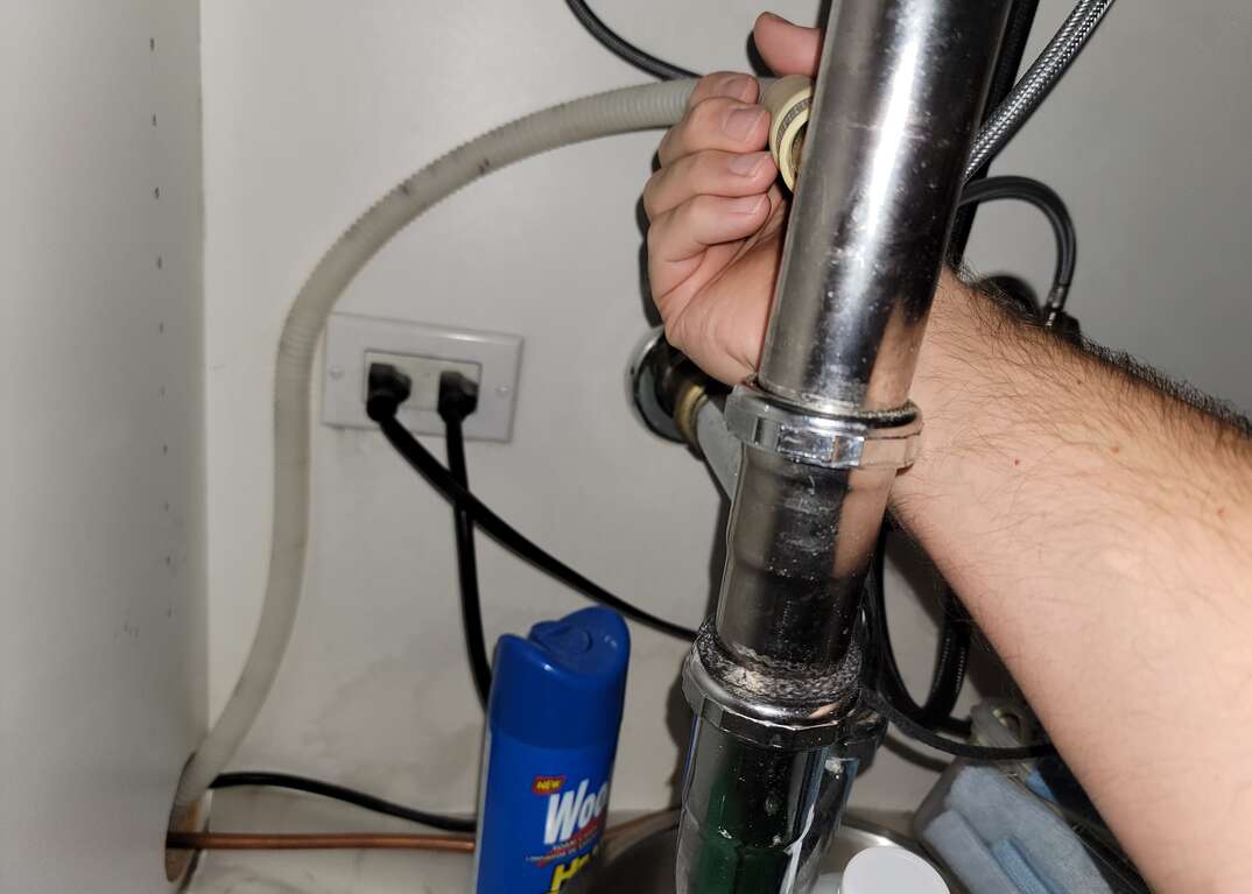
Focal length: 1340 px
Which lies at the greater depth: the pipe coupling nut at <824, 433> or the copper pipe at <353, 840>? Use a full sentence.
Depth comparison of the pipe coupling nut at <824, 433> and the copper pipe at <353, 840>: the farther is the copper pipe.
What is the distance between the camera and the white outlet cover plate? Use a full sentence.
From the look of it, the white outlet cover plate is 71.5 centimetres from the camera.
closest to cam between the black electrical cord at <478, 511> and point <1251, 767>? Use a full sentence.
Weighing the black electrical cord at <478, 511> against point <1251, 767> for camera distance, the nearer is point <1251, 767>.
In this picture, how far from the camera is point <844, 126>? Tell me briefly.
Point <844, 126> is at a depth of 43.5 centimetres.
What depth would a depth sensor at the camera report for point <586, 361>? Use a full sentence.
From the look of it, point <586, 361> is 73.4 centimetres from the camera.
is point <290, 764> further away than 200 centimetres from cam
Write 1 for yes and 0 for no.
0
